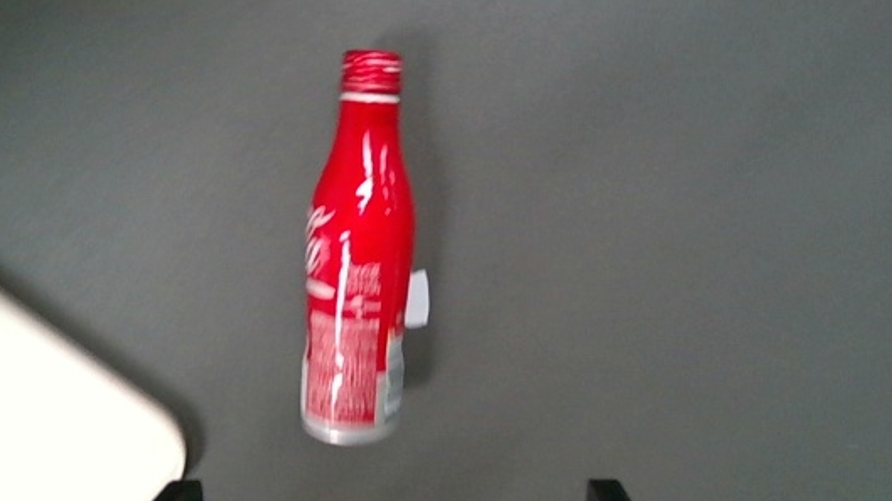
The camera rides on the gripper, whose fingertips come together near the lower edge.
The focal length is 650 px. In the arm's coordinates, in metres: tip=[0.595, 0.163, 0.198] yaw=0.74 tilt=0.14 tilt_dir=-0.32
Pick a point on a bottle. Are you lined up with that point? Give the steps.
Bottle: pixel (356, 306)
Where the gripper would land: (387, 303)
Gap right in the picture ~ -0.013 m
Gap up in the picture ~ 0.000 m
Picture right, in the arm's axes = (cos(yaw), sin(yaw)) = (cos(0.74), sin(0.74)) = (0.738, 0.674)
Picture up, in the arm's axes = (-sin(yaw), cos(yaw)) = (-0.674, 0.738)
Move = gap right * picture right + gap up * picture up = -0.013 * (0.738, 0.674) + 0.000 * (-0.674, 0.738) = (-0.010, -0.009) m
New position = tip + move = (0.595, 0.163) + (-0.010, -0.009) = (0.585, 0.154) m
Distance to move = sqrt((-0.010)**2 + (-0.009)**2) = 0.013 m
Lined up (within 0.02 m)? 0.013 < 0.02, so yes
